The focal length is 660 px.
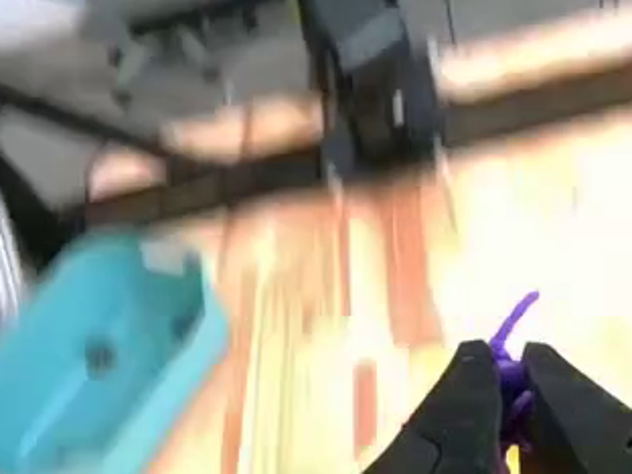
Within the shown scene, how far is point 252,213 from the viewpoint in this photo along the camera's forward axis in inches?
27.63

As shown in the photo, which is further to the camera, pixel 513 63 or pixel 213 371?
pixel 513 63

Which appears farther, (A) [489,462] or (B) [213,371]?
(B) [213,371]

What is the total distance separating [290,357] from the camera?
544 mm

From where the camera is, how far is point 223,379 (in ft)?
1.816

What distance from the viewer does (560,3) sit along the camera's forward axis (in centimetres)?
238.0

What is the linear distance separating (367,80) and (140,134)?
0.230 meters

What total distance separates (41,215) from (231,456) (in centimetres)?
36.1

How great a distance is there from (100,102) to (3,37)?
0.855 meters

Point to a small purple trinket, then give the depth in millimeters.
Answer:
(511, 379), 87 millimeters

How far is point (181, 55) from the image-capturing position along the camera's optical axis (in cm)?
314.4

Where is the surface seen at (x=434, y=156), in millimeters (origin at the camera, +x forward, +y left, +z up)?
(646, -119, 80)

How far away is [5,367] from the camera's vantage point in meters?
0.559

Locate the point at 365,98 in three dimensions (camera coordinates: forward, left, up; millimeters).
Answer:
(610, -48, 127)

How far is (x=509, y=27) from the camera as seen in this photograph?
237.1cm

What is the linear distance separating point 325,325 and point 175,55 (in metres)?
2.824

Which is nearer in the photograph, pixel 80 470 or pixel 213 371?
pixel 80 470

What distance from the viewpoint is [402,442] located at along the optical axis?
0.069 m
